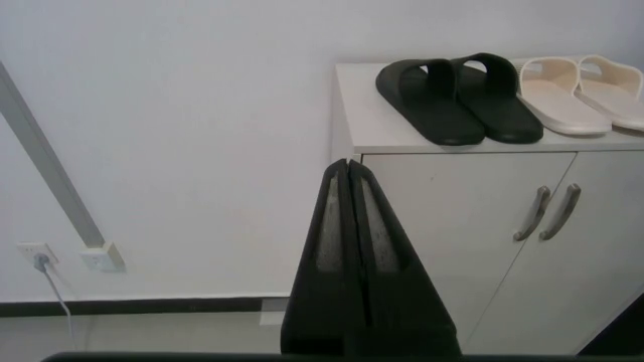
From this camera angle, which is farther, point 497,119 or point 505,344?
point 505,344

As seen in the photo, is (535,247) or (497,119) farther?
(535,247)

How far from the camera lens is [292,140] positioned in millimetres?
589

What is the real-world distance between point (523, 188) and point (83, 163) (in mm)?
703

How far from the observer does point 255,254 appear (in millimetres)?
763

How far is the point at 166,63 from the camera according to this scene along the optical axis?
50.1 centimetres

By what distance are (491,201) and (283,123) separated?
35.3 centimetres

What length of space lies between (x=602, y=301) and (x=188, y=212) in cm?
75.6

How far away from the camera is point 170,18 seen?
0.467 metres

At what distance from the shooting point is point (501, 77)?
0.390 m

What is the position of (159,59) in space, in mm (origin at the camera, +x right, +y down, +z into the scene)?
(-244, -197, 497)

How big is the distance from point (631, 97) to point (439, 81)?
234 millimetres

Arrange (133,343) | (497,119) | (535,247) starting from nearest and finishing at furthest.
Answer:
(497,119) → (535,247) → (133,343)

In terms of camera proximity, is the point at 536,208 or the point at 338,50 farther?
the point at 338,50

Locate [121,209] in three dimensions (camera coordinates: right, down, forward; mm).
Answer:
(-402, 45, 661)

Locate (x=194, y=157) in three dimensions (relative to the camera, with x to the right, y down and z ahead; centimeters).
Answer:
(-22.8, -5.5, 59.9)

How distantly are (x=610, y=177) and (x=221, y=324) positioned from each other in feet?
2.802

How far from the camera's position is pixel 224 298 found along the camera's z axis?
846 millimetres

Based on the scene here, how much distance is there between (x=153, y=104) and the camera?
1.757 ft

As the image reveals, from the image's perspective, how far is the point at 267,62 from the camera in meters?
0.510

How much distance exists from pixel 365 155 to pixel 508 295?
0.363 m

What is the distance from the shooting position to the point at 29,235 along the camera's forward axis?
2.272 ft

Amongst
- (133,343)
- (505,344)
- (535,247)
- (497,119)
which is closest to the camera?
(497,119)
